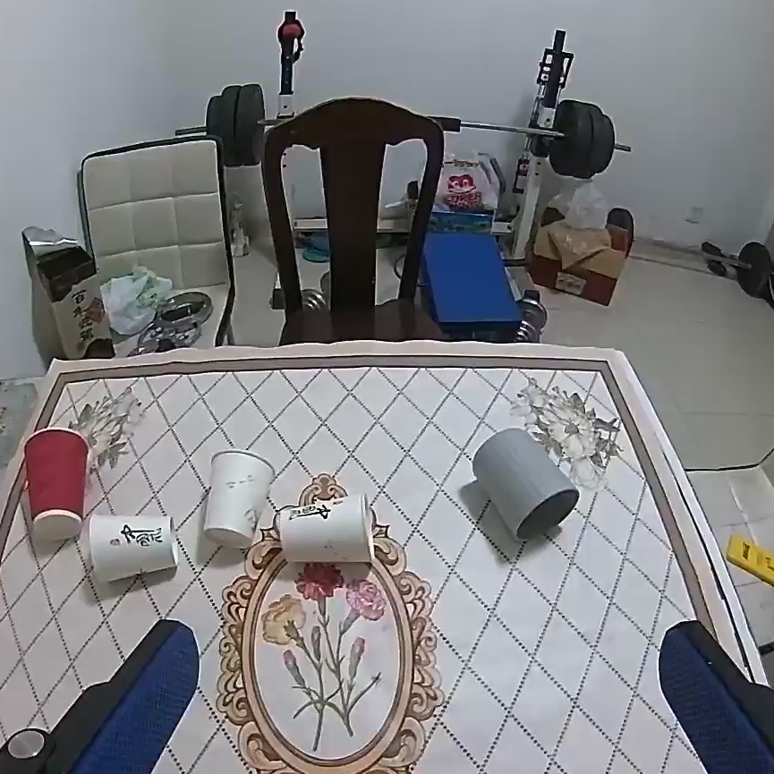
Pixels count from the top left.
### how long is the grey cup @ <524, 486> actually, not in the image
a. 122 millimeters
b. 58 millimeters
a. 122 millimeters

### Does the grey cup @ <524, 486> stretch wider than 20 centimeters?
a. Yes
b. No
b. No

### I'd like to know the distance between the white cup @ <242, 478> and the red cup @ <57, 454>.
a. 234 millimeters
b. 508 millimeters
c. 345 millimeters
a. 234 millimeters

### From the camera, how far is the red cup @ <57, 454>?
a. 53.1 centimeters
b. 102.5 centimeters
a. 53.1 centimeters

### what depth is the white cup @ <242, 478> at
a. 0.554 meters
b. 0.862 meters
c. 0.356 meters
a. 0.554 meters

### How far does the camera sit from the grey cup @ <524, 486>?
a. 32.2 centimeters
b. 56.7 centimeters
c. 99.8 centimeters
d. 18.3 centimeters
b. 56.7 centimeters

